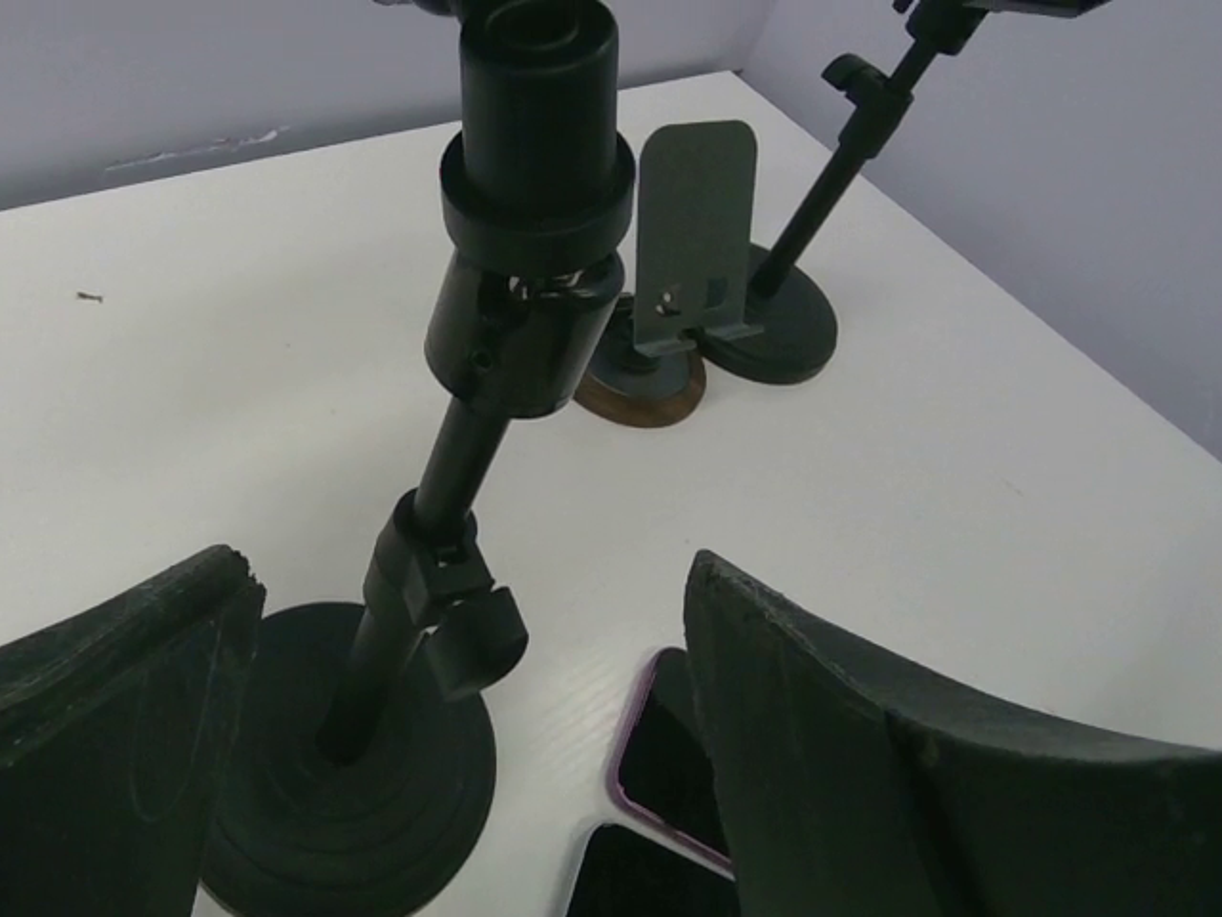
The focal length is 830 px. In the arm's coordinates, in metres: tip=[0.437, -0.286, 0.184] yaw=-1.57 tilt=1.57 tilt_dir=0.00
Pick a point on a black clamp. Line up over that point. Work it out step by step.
Black clamp: pixel (428, 583)
Spot straight below the gripper: (437, 630)
Gap right in the picture: about -0.003 m
Gap up in the picture: about 0.008 m
Picture right, in the arm's axes = (cos(yaw), sin(yaw)) = (cos(-1.57), sin(-1.57)) = (0.001, -1.000)
Picture up, in the arm's axes = (-sin(yaw), cos(yaw)) = (1.000, 0.001)
Move = gap right * picture right + gap up * picture up = -0.003 * (0.001, -1.000) + 0.008 * (1.000, 0.001) = (0.008, 0.003) m
Goal = tip + move = (0.437, -0.286) + (0.008, 0.003) = (0.445, -0.283) m
Distance to move = sqrt(0.008^2 + 0.003^2) = 0.009 m
Lined up before the move (within 0.02 m)? 0.009 < 0.02, so yes
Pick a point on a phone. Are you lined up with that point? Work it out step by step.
Phone: pixel (640, 879)
Spot straight below the gripper: (437, 630)
Gap right in the picture: about 0.098 m
Gap up in the picture: about -0.012 m
Picture right, in the arm's axes = (cos(yaw), sin(yaw)) = (cos(-1.57), sin(-1.57)) = (0.001, -1.000)
Picture up, in the arm's axes = (-sin(yaw), cos(yaw)) = (1.000, 0.001)
Move = gap right * picture right + gap up * picture up = 0.098 * (0.001, -1.000) + (-0.012) * (1.000, 0.001) = (-0.012, -0.098) m
Goal = tip + move = (0.437, -0.286) + (-0.012, -0.098) = (0.425, -0.384) m
Distance to move = sqrt((-0.012)^2 + (-0.098)^2) = 0.099 m
Lined up (within 0.02 m)? 0.099 >= 0.02, so no
